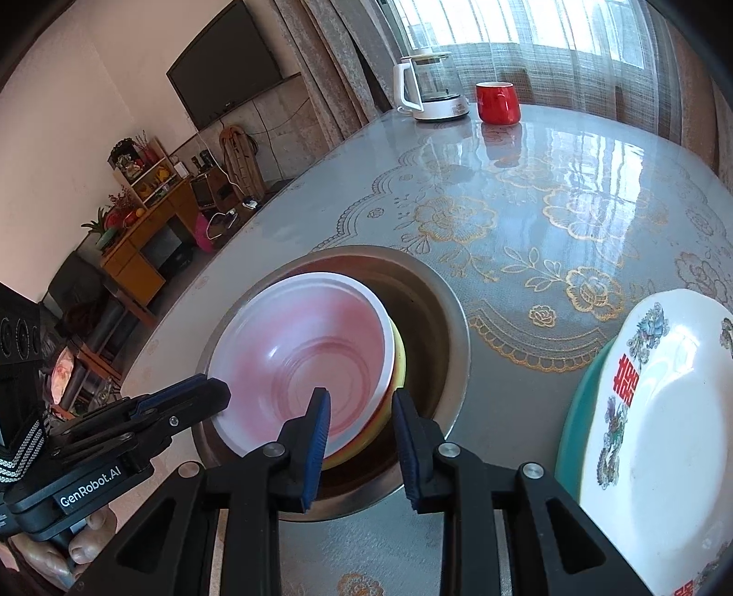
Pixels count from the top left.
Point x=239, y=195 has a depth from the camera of 179.8 cm.
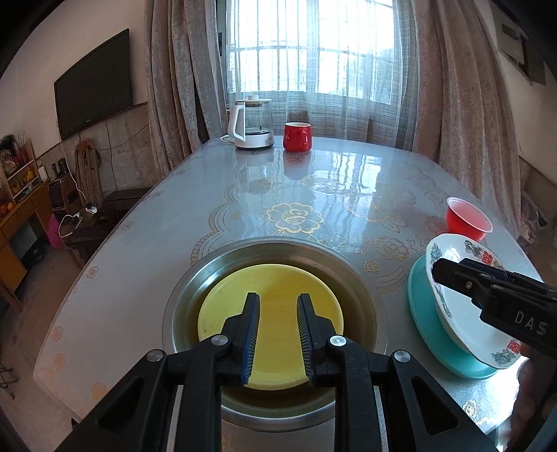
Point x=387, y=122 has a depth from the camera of 91.9 cm.
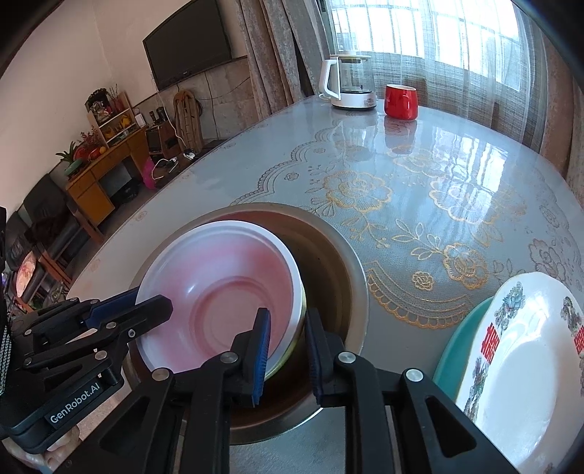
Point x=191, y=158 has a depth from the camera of 150.3 cm.
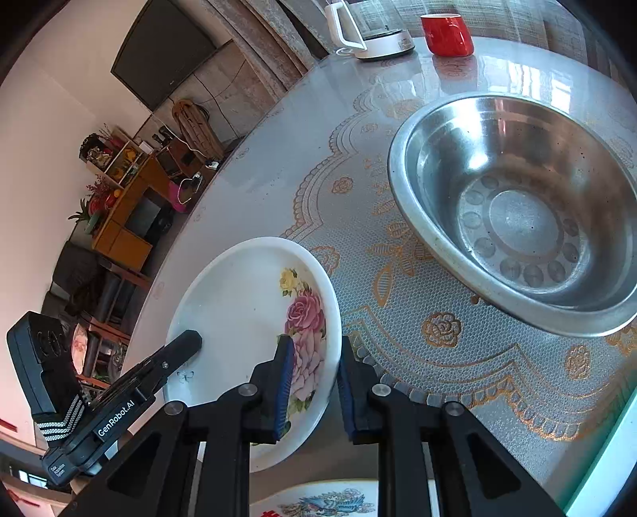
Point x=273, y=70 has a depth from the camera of 79.3 cm.
